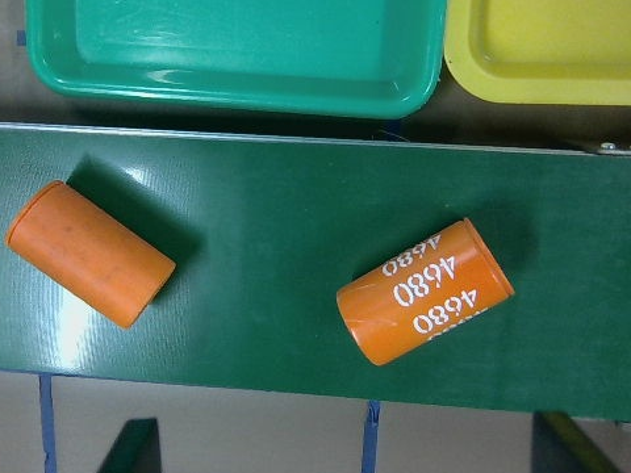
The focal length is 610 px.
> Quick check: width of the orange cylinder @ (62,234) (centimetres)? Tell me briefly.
Maybe 4.5 cm.
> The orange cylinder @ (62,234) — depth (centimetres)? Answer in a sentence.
The camera is 32.8 cm from the orange cylinder @ (62,234).
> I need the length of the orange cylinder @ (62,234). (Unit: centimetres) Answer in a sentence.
I'd say 8.3 cm.
